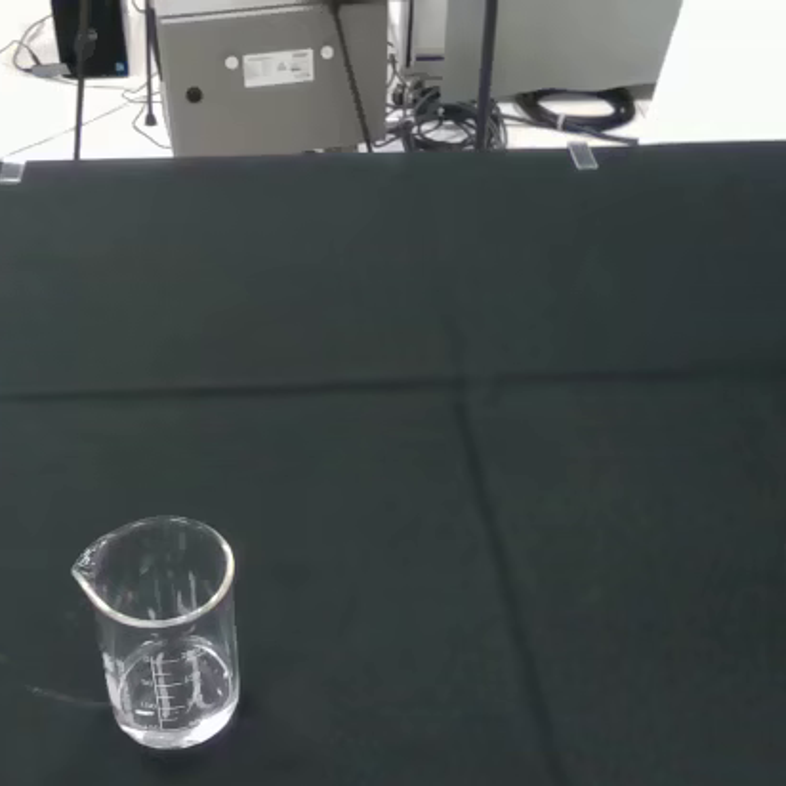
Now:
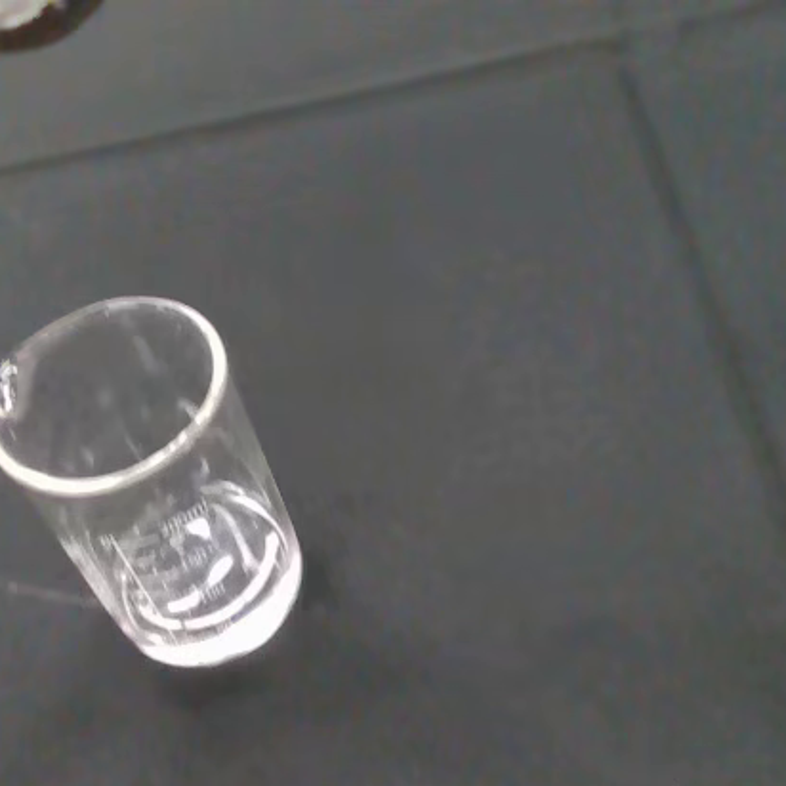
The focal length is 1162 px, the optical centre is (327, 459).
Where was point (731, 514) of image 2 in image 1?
[502, 690]
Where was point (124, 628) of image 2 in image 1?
[122, 721]
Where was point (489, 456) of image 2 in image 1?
[360, 638]
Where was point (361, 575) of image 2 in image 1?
[276, 704]
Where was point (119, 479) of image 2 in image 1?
[161, 622]
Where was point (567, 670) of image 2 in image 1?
[401, 772]
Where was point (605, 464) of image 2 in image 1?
[431, 652]
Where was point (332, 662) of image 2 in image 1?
[255, 756]
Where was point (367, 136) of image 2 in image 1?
[289, 414]
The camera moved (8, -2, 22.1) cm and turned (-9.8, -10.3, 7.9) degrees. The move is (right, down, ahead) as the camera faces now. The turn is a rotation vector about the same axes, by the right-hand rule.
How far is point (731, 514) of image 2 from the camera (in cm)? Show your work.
Same point in image 1: (502, 690)
Lens distortion: small
With the camera's turn undone = (502, 690) rotated by (9.8, 10.3, -7.9) degrees = (736, 453)
Parallax in y = 453 − 514 = -61 px
Pixels from centre = 453 − 459 = -6 px
Depth = (focal length × move down − pixels from centre × move ahead) ÷ parallax = (1162 × (-2) − (-6) × 22.1) ÷ (-61) = (-2324 − (-132.6)) ÷ (-61) = -2191.4 ÷ (-61) = 35.9 cm
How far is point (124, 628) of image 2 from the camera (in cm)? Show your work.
Same point in image 1: (122, 721)
Lens distortion: small
With the camera's turn undone = (122, 721) rotated by (9.8, 10.3, -7.9) degrees = (358, 527)
Parallax in x = 358 − 124 = 234 px
Pixels from centre = 358 − 327 = 31 px
Depth = (focal length × move right − pixels from centre × move ahead) ÷ parallax = (1162 × 8 − 31 × 22.1) ÷ 234 = (9296 − 685.1) ÷ 234 = 8610.9 ÷ 234 = 36.8 cm
